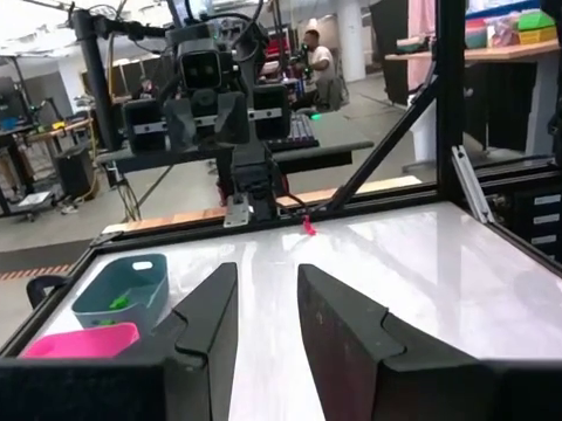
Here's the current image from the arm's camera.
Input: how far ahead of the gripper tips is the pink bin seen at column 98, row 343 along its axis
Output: ~26 centimetres
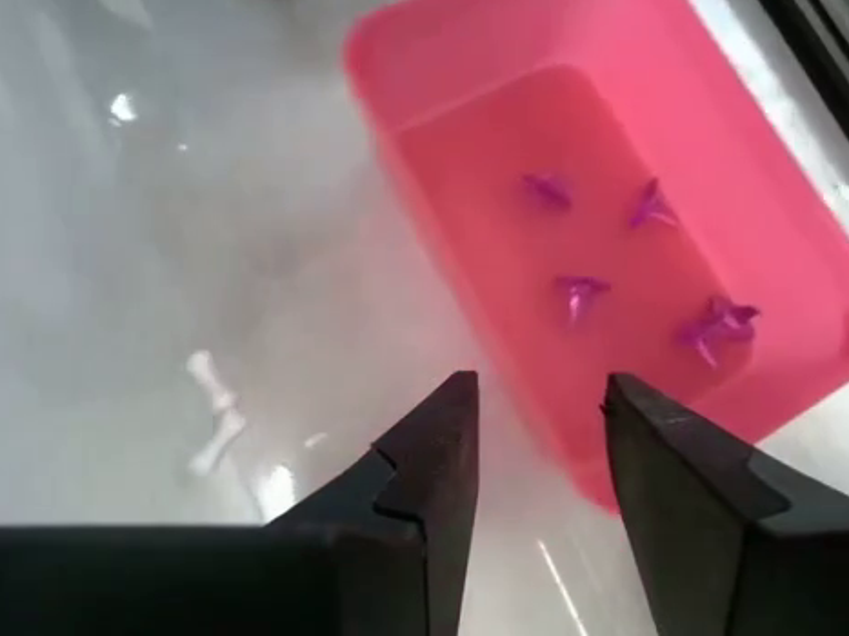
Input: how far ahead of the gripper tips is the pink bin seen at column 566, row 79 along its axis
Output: ~20 centimetres
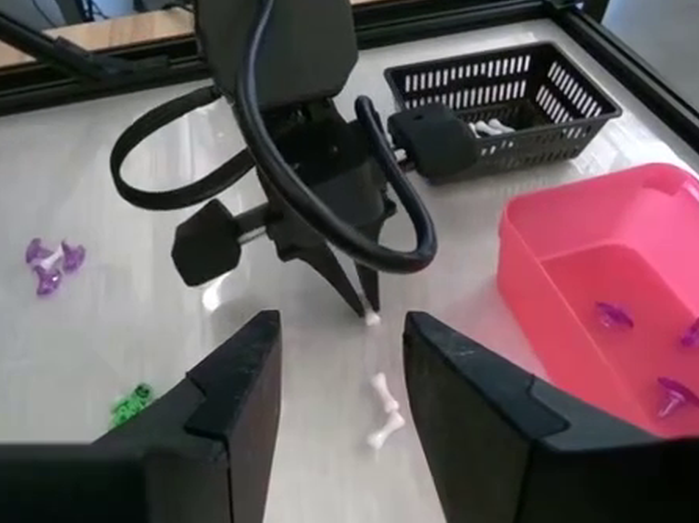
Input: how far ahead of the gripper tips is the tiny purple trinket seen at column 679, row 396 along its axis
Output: ~15 centimetres
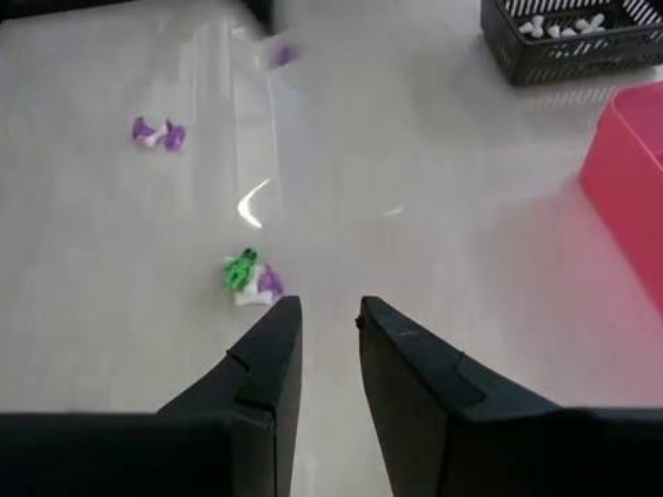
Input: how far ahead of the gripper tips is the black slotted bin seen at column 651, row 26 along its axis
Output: ~27 centimetres
